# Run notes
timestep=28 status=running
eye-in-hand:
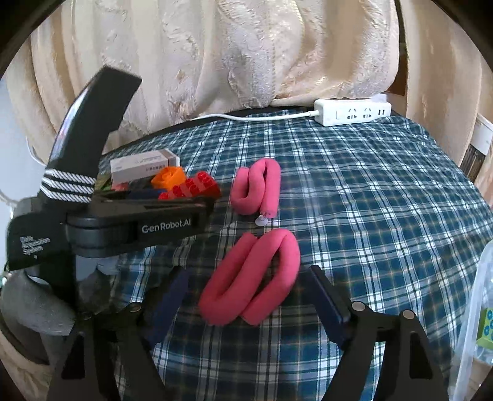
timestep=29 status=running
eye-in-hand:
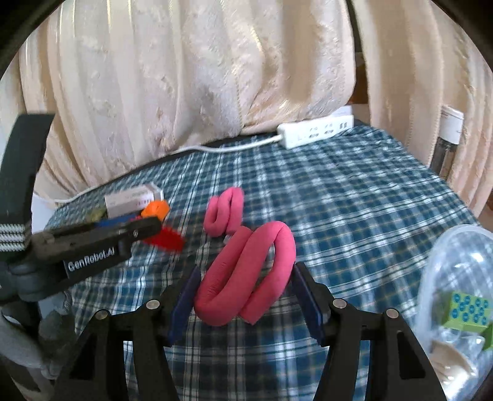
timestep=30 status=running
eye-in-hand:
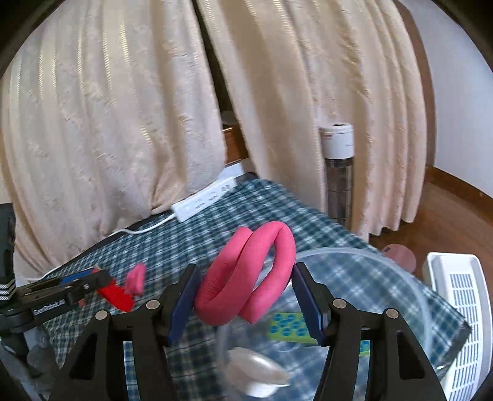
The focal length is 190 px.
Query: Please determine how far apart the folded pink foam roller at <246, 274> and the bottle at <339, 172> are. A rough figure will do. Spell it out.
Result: fifty-seven centimetres
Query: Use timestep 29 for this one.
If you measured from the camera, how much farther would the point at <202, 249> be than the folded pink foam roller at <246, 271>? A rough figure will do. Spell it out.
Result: ten centimetres
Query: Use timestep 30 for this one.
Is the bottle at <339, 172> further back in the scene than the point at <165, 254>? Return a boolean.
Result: true
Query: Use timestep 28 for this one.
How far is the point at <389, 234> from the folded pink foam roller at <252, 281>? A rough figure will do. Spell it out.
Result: twelve centimetres
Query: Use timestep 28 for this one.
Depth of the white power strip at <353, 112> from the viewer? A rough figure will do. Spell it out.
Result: twenty-seven centimetres
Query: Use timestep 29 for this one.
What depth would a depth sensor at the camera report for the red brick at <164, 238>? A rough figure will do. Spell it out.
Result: eighteen centimetres
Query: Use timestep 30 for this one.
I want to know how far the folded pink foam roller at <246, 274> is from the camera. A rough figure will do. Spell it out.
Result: ten centimetres
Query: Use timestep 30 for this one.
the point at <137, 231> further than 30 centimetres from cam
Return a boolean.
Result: true
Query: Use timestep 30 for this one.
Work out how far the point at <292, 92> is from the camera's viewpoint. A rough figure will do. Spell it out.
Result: thirty-nine centimetres
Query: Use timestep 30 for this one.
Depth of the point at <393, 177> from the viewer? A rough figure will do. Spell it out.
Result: eighty-five centimetres
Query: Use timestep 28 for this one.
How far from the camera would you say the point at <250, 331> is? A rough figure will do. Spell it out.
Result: eleven centimetres
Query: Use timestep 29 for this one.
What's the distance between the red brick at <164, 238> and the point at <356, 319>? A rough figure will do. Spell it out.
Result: eighteen centimetres
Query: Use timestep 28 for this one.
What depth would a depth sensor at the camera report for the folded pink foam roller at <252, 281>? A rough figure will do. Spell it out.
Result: eleven centimetres
